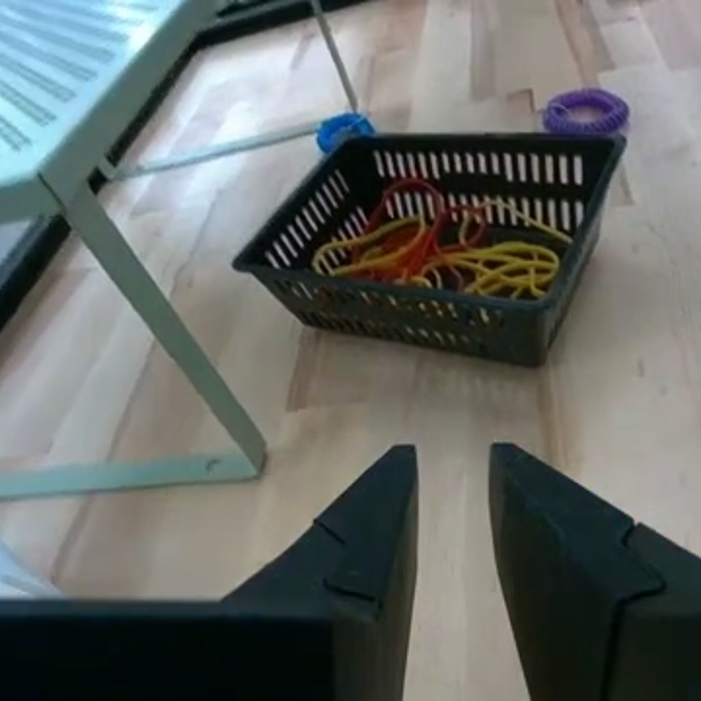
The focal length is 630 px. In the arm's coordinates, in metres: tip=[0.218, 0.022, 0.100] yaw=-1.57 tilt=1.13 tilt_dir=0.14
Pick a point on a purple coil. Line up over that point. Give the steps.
Purple coil: pixel (592, 98)
Spot straight below the gripper: (540, 675)
Offset right in the picture ~ 0.085 m
Offset up in the picture ~ 0.331 m
Picture right, in the arm's axes = (cos(yaw), sin(yaw)) = (cos(-1.57), sin(-1.57)) = (0.001, -1.000)
Picture up, in the arm's axes = (-sin(yaw), cos(yaw)) = (1.000, 0.001)
Move = offset right * picture right + offset up * picture up = 0.085 * (0.001, -1.000) + 0.331 * (1.000, 0.001) = (0.331, -0.085) m
Goal = tip + move = (0.218, 0.022) + (0.331, -0.085) = (0.549, -0.063) m
Distance to move = sqrt(0.331**2 + (-0.085)**2) = 0.342 m
Lined up already (within 0.02 m)? 0.342 >= 0.02, so no
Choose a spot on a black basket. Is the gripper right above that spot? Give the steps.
Black basket: pixel (540, 172)
Spot straight below the gripper: (540, 675)
Offset right in the picture ~ 0.037 m
Offset up in the picture ~ 0.209 m
Picture right, in the arm's axes = (cos(yaw), sin(yaw)) = (cos(-1.57), sin(-1.57)) = (0.001, -1.000)
Picture up, in the arm's axes = (-sin(yaw), cos(yaw)) = (1.000, 0.001)
Move = offset right * picture right + offset up * picture up = 0.037 * (0.001, -1.000) + 0.209 * (1.000, 0.001) = (0.209, -0.037) m
Goal = tip + move = (0.218, 0.022) + (0.209, -0.037) = (0.427, -0.015) m
Distance to move = sqrt(0.209**2 + (-0.037)**2) = 0.212 m
Lined up (within 0.02 m)? 0.212 >= 0.02, so no
